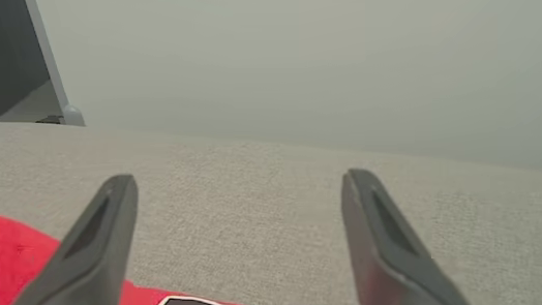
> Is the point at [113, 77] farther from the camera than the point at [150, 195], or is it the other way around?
point at [113, 77]
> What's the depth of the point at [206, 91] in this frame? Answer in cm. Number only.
77.8
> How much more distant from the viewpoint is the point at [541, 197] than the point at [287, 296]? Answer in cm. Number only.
6.8
